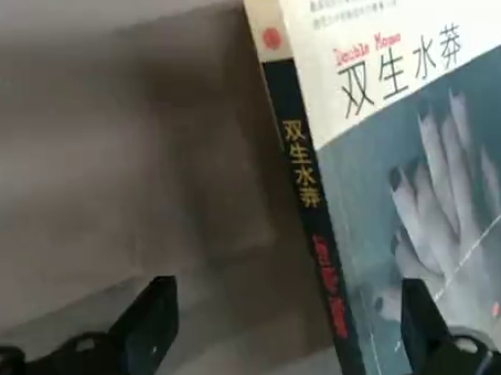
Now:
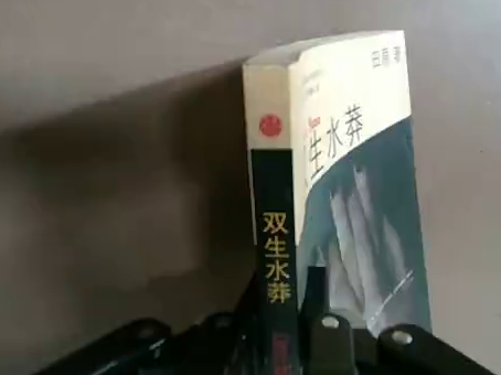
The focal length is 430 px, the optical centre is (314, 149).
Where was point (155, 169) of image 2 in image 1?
hidden
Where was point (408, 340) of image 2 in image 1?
on the gripper
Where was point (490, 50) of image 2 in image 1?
out of view
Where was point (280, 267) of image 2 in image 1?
moved
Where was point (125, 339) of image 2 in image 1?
on the gripper
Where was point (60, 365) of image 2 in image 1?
on the gripper
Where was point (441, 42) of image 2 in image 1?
out of view
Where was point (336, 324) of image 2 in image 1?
on the gripper
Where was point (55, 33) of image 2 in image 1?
out of view
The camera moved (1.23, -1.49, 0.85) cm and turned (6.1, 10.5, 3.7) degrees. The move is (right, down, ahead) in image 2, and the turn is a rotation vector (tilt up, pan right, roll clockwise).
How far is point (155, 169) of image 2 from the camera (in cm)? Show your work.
In image 1: hidden, so can't triangulate
Depth by eye: about 15.7 cm
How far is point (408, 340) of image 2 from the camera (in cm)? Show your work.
In image 1: it moves with the camera, so can't triangulate
Depth by eye: about 10.0 cm
